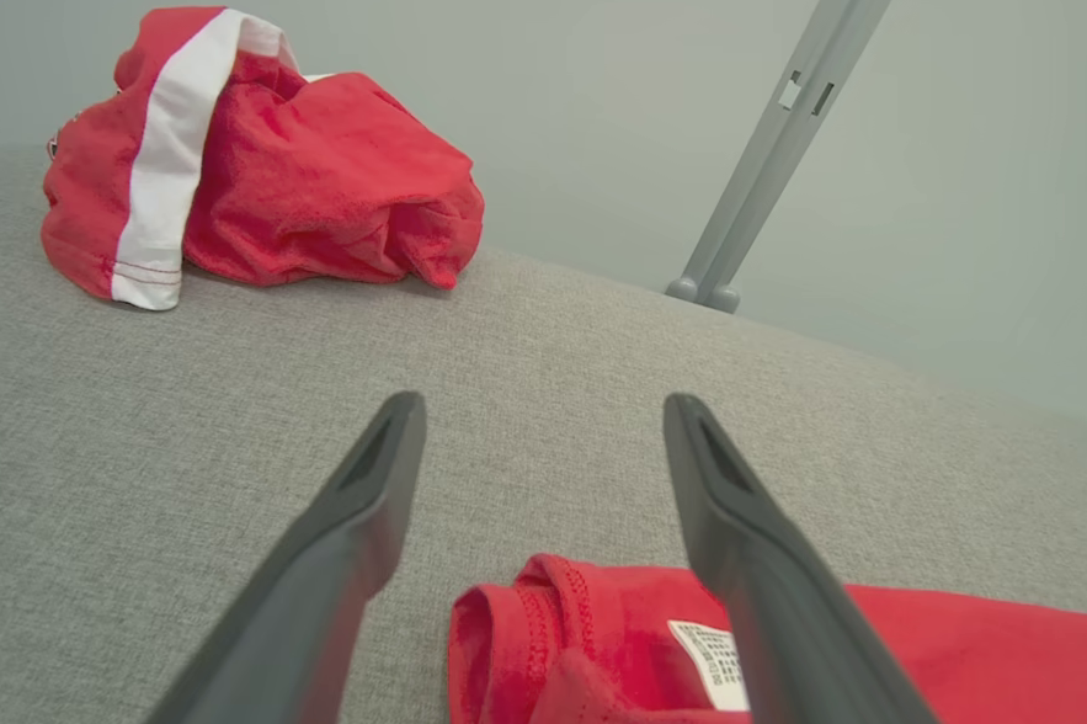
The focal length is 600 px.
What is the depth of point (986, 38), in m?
0.583
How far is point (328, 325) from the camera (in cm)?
28.0
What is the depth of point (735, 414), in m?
0.316
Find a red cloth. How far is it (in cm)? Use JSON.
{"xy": [265, 172], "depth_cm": 26.5}
